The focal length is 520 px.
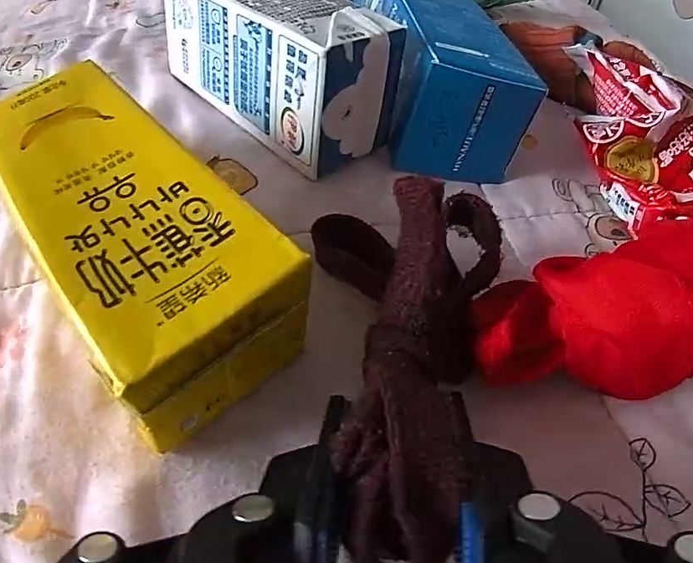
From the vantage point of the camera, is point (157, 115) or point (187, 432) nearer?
point (187, 432)

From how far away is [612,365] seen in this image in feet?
0.352

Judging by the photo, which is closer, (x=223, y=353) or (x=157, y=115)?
(x=223, y=353)

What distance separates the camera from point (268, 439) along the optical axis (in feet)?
0.388

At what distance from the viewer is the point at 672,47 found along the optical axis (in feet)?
4.040

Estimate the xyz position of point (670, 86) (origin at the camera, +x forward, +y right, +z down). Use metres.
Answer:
(0.162, 0.125, -0.077)

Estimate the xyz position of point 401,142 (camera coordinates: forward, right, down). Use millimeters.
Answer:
(178, 19, -49)

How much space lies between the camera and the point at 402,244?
114mm

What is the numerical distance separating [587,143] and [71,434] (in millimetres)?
196

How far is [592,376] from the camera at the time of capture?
11.4 centimetres

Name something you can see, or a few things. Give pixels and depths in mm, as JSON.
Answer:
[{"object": "yellow banana milk carton", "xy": [142, 245], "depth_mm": 105}, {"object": "red cloth", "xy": [636, 312], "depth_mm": 100}, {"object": "blue box", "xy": [452, 69], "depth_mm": 155}, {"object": "dark maroon sock", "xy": [410, 329], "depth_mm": 107}, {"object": "red snack bag", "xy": [653, 145], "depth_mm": 169}, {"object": "white-blue milk carton", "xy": [284, 61], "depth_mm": 152}]

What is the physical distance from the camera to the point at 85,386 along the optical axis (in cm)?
12.1

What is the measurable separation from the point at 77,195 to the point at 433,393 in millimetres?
94

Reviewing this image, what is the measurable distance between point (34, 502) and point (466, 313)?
0.382ft

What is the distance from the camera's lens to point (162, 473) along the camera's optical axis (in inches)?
4.29

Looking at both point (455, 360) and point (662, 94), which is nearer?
point (455, 360)

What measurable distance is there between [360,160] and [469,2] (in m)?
0.107

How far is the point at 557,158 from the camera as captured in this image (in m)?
0.210
